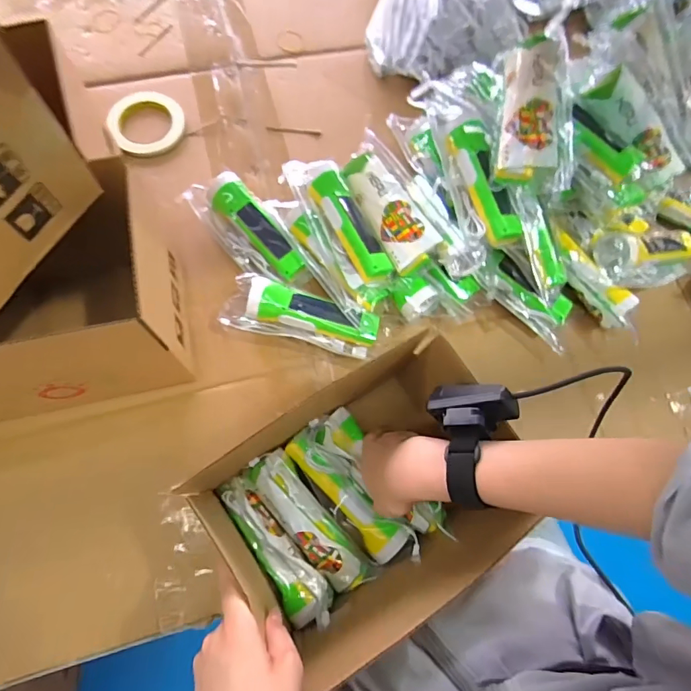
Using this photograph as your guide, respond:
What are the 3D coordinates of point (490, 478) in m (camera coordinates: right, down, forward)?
(0.107, 0.099, 0.334)

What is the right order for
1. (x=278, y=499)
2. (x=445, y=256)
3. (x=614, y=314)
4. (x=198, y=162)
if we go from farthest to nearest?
1. (x=198, y=162)
2. (x=614, y=314)
3. (x=445, y=256)
4. (x=278, y=499)

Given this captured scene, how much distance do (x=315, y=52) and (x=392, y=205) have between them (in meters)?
0.367

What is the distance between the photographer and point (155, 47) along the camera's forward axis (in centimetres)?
72.5

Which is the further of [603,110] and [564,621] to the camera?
[603,110]

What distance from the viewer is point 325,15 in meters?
0.765

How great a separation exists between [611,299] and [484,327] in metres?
0.169

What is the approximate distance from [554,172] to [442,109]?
0.568 feet

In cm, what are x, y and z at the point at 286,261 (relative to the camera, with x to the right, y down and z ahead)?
(-7.8, -11.1, 59.0)

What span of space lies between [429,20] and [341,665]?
2.704 ft

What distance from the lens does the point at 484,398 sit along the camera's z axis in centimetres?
35.4

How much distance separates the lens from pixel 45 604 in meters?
0.506

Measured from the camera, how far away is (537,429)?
2.042 feet

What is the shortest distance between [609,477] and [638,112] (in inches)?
19.62

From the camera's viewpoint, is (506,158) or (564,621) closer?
(564,621)

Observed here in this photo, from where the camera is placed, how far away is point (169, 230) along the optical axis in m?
0.622

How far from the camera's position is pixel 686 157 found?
0.579m

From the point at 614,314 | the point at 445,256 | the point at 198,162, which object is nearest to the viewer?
the point at 445,256

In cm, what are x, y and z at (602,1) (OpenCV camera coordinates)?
(43.7, -58.5, 76.6)

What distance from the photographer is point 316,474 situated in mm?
506

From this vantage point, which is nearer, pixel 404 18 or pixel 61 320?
pixel 61 320

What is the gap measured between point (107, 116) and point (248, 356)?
0.418 metres

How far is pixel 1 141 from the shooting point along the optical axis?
31.3cm
